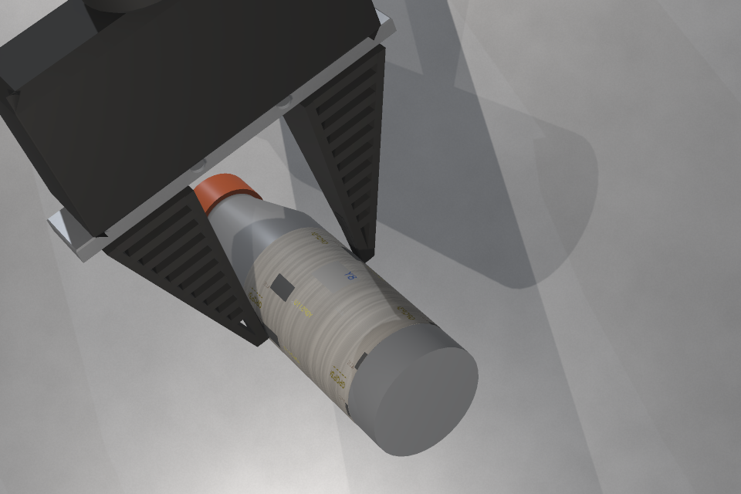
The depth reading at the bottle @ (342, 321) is 20 in.
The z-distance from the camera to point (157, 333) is 30 in.
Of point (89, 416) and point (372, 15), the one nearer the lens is point (372, 15).
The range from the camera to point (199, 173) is 19 in.
